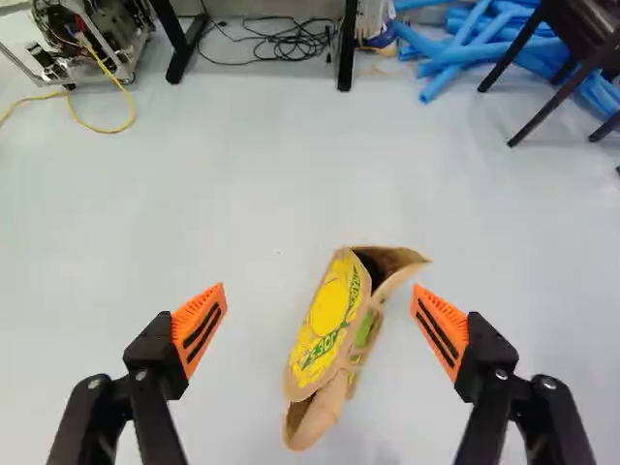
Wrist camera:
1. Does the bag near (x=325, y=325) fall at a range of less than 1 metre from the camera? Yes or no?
Yes
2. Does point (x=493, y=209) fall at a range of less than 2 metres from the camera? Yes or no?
Yes
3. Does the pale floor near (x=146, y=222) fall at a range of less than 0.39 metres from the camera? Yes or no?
No
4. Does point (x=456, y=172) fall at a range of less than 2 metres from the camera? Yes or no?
Yes
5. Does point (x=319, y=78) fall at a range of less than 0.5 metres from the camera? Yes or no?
No
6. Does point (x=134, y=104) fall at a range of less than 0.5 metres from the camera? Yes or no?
No
